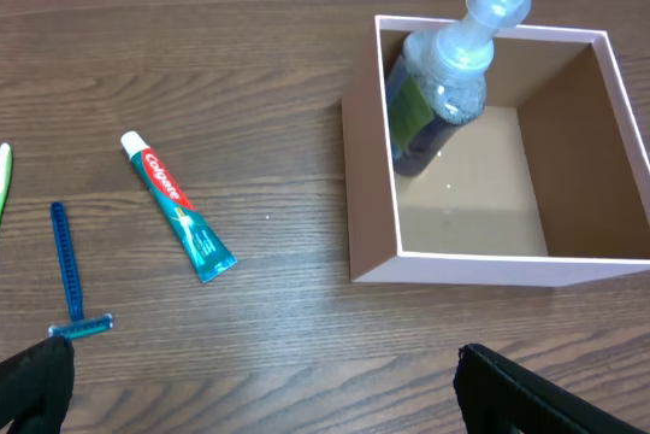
1. Tearing strips off a print of this image starting at its bottom, which of the toothpaste tube near (211, 257) or the blue razor near (82, 327) is torn away first?
the blue razor
2. To get the blue razor near (82, 327) sliding away from the toothpaste tube near (211, 257), which side of it do I hit, right or left, camera view?
right
3. When listing objects in order starting from the image's right edge, does the toothpaste tube near (211, 257) come after or before the gripper?
after
